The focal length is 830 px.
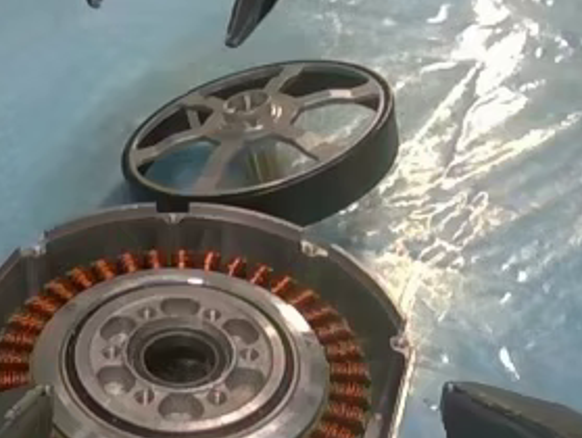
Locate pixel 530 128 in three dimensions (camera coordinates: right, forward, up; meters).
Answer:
(0.088, 0.327, 0.032)

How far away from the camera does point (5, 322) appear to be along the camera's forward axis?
6.54 inches

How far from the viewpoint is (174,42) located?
377mm

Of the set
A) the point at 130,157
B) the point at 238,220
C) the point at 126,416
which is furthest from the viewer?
the point at 130,157

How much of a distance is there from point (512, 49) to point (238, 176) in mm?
190

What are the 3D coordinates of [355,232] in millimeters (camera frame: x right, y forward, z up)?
(20, 263, -5)

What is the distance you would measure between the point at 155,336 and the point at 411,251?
0.366ft

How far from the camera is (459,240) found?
0.264m

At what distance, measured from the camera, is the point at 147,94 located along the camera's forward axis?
334 millimetres

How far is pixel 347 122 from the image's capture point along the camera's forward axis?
26.2 cm

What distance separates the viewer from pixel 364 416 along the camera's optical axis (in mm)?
156

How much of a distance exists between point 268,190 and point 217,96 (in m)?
0.060

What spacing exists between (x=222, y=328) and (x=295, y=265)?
0.087 feet

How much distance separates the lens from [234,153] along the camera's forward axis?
247 millimetres

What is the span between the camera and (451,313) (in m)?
0.236

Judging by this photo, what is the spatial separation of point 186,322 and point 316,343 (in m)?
0.027

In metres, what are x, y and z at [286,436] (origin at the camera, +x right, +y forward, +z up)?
(-0.001, 0.151, -0.041)

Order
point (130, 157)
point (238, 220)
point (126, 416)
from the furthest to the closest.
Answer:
point (130, 157)
point (238, 220)
point (126, 416)

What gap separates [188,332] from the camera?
0.170 m

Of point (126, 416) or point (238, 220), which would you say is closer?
point (126, 416)

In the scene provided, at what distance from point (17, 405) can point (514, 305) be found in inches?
6.97
